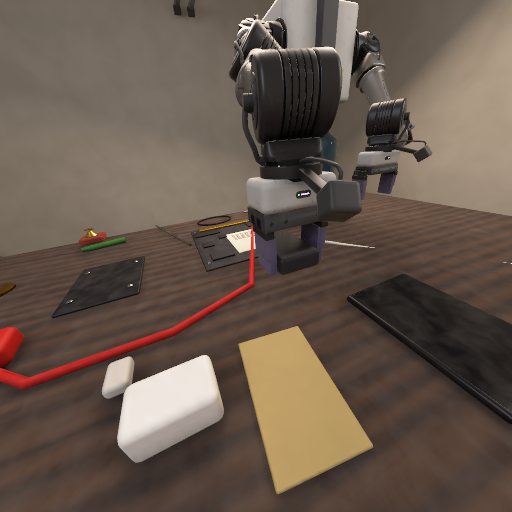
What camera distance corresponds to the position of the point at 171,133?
2.48 meters

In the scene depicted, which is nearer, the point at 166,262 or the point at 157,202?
the point at 166,262

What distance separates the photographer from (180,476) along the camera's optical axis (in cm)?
25.6

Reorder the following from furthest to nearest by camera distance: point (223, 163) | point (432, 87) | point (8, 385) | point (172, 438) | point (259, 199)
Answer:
point (223, 163), point (432, 87), point (8, 385), point (172, 438), point (259, 199)

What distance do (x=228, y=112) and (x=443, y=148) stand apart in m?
2.42

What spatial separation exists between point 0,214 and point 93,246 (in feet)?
7.92

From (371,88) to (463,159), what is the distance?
1693 mm

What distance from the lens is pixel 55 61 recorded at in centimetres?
190.0

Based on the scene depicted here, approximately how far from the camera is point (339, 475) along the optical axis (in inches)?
9.70

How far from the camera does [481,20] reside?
1452 millimetres

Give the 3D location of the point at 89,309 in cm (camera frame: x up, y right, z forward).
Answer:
(-15.3, -47.7, 56.7)

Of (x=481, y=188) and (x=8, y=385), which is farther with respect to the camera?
(x=481, y=188)

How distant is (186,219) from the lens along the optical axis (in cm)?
297.5

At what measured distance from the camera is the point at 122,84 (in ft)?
7.02

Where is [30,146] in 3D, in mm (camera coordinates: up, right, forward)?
(1139, -2345, 2058)

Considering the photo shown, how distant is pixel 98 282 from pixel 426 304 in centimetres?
95.6

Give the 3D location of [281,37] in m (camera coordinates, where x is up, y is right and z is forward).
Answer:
(0.689, 0.080, 0.624)

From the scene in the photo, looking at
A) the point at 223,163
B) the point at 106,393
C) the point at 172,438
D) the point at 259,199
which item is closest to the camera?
the point at 259,199

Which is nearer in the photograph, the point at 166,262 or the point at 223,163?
the point at 166,262

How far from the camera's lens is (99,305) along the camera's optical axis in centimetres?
57.9

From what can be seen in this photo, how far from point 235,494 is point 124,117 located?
311.3 centimetres

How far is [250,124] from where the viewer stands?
279.6 cm

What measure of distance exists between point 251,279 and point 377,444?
16.82 inches
